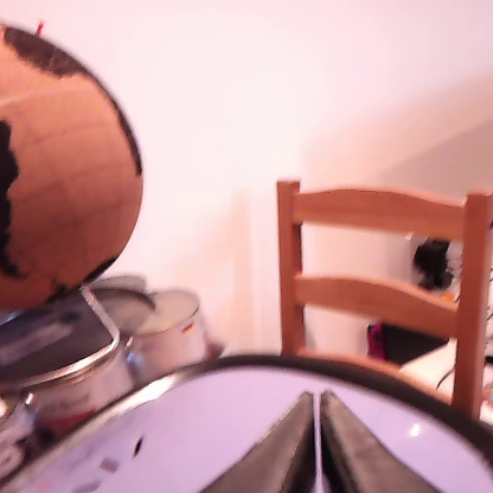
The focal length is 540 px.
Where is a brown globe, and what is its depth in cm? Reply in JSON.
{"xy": [27, 172], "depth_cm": 38.7}
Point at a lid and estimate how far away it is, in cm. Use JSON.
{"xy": [49, 343], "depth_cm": 53.9}
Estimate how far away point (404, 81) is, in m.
1.068
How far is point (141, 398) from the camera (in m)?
0.262
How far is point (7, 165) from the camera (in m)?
0.379
